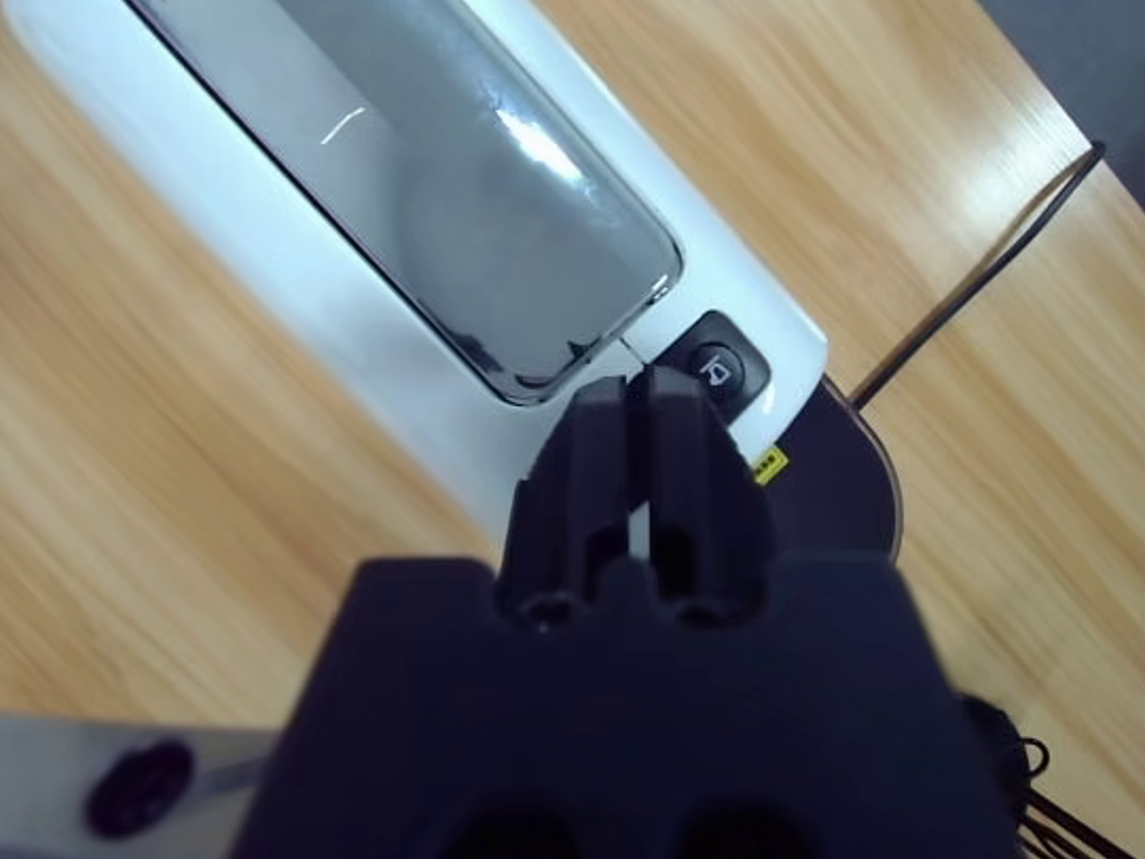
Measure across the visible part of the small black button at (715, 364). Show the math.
Real size ≈ 1.3 cm
Edge pixels: (701, 347), (739, 395)
Size in pixels = √((739 - 701)² + (395 - 347)²) = 61 px
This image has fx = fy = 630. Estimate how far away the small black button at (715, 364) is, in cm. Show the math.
Distance = focal length · real size / size in pixels = 630 · 1.3 / 61 = 13.4 cm
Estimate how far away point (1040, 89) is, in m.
0.393
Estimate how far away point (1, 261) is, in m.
0.301
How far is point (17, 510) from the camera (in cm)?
29.9
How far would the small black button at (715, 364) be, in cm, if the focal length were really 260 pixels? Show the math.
Distance = focal length · real size / size in pixels = 260 · 1.3 / 61 = 5.5 cm
